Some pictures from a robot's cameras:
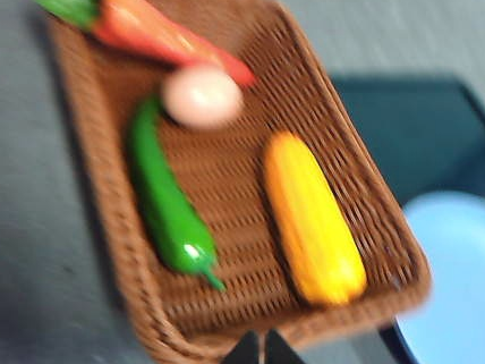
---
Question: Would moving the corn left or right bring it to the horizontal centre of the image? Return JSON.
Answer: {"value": "left"}

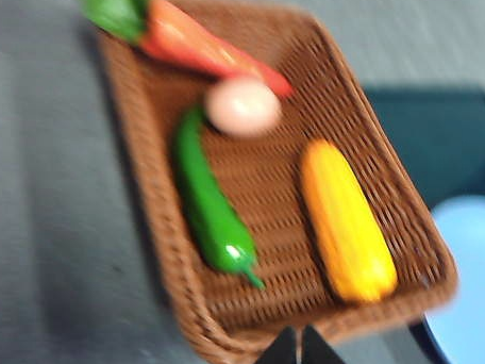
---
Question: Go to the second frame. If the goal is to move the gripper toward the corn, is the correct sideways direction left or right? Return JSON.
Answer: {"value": "right"}

